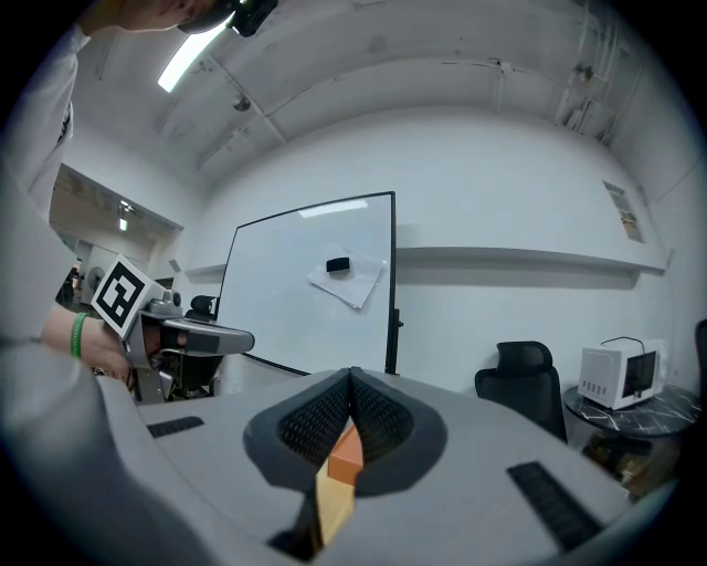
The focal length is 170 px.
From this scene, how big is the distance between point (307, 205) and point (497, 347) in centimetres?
140.2

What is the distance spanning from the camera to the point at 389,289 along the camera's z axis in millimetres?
639

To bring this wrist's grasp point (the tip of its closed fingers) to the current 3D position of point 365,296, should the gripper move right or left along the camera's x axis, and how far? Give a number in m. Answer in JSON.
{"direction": "right", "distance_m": 0.052}

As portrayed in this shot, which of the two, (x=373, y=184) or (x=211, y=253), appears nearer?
(x=373, y=184)

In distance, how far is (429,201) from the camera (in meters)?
0.808

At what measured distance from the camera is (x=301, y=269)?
79.1 cm

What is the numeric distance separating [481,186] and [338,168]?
0.962m

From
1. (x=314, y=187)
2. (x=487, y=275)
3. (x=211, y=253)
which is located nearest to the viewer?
(x=487, y=275)

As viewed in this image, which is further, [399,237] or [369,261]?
[399,237]

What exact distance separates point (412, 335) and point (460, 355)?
27.0 centimetres

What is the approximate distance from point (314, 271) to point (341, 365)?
431mm

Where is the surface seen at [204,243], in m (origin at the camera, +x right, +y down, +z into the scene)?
(-1.773, -0.516, 1.563)

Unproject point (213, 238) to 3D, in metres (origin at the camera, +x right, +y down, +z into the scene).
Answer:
(-1.559, -0.544, 1.496)

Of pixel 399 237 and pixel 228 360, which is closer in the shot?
pixel 399 237

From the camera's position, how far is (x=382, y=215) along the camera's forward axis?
716 millimetres

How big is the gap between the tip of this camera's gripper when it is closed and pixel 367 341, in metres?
0.544

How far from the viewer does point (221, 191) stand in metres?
1.790

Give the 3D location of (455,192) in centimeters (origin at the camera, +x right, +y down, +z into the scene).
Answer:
(56.7, -52.4, 77.0)

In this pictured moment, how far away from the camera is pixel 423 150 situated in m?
0.898

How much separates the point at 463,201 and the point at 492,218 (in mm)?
175

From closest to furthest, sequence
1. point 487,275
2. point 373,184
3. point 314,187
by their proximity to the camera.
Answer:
point 487,275
point 373,184
point 314,187

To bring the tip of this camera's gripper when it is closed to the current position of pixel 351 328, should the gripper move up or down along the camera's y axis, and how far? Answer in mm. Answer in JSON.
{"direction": "down", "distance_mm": 114}

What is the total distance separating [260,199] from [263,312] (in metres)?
1.144

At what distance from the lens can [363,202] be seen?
0.761 m

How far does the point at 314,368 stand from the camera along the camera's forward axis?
0.666 metres

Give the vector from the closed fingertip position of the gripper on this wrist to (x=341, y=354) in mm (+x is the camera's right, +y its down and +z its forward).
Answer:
(-41, 219, 537)

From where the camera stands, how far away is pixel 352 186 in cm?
99.7
